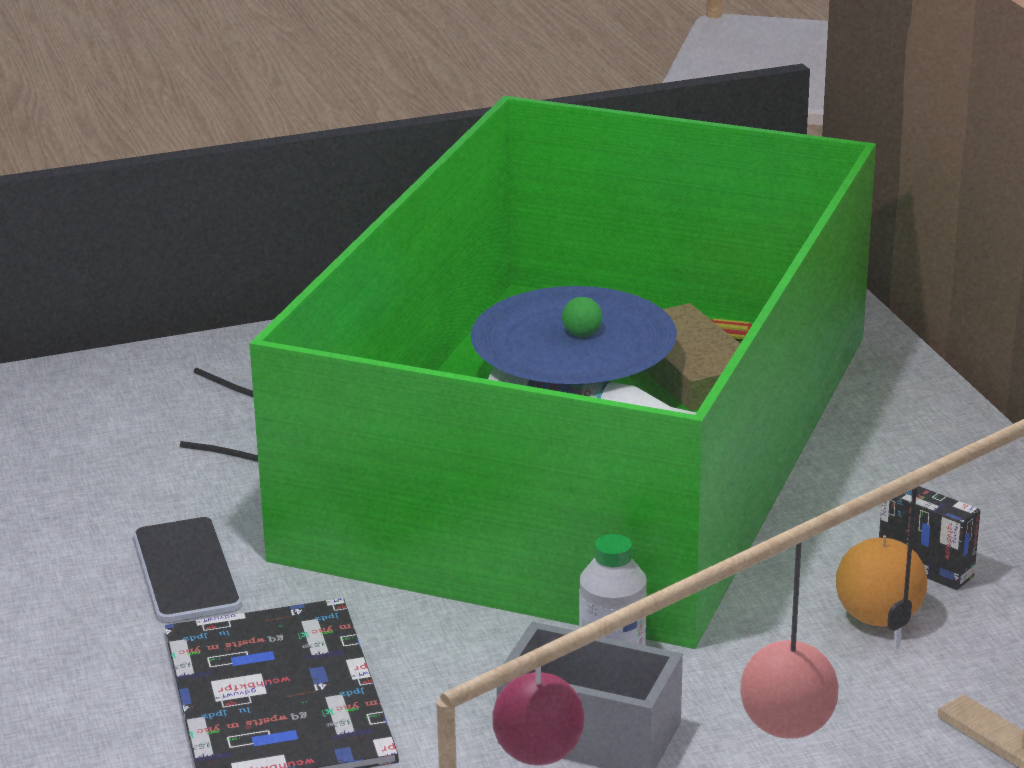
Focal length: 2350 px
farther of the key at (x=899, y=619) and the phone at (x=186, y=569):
phone
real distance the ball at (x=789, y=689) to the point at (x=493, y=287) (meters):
1.0
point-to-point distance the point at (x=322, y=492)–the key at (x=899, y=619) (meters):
0.6
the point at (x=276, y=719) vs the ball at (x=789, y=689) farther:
point at (x=276, y=719)
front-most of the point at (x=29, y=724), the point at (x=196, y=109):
point at (x=29, y=724)
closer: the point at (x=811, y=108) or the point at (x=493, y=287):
point at (x=493, y=287)
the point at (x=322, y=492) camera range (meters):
2.0
